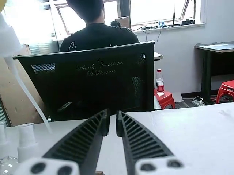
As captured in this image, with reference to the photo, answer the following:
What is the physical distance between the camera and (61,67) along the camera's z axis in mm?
558

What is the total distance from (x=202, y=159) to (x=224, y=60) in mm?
2240

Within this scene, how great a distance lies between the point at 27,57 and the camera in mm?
536

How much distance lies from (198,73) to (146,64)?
2113 millimetres

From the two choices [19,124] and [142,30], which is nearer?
[19,124]

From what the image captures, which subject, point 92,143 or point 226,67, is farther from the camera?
point 226,67

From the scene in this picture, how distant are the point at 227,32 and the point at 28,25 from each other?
7.932 feet

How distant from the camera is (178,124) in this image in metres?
0.423

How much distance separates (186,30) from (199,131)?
216.8 cm

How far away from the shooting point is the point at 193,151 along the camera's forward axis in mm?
334

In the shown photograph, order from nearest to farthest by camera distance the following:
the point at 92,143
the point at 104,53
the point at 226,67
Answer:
the point at 92,143, the point at 104,53, the point at 226,67

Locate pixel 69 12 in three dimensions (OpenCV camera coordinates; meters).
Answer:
(-0.651, -0.970, 2.134)

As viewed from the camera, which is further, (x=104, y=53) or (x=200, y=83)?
(x=200, y=83)

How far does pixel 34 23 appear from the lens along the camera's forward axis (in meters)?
1.647

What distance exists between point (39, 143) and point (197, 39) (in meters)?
2.391

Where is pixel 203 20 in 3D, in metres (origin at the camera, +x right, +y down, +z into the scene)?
(1.115, -0.905, 2.215)

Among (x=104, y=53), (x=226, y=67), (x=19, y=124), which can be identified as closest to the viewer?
(x=104, y=53)

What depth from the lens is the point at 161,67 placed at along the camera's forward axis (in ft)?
7.753

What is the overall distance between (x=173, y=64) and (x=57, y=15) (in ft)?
5.552

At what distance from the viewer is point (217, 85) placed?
230.5 cm

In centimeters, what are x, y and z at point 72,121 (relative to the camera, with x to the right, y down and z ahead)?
(-14.2, 10.0, 49.4)

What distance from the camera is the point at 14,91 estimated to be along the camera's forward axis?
1.148 metres

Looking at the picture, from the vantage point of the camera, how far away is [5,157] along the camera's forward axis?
196 mm
